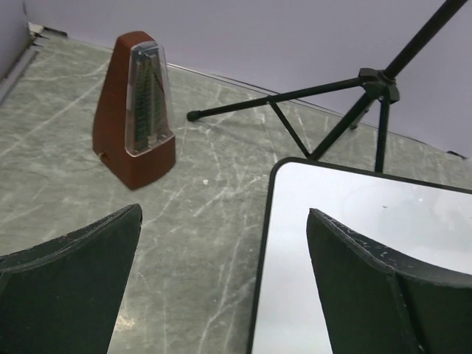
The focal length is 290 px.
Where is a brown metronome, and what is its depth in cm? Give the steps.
Position in the image: (133, 136)
Edge pixels: (127, 33), (136, 188)
Apparent size = √((136 − 127)² + (188 − 33)²) = 155 px
Actual size ≈ 20.9 cm
Depth = focal length × actual size ÷ apparent size = 290 × 20.9 ÷ 155 = 39.1 cm
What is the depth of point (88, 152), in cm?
44.3
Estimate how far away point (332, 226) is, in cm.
11.4
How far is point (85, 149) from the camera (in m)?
0.443
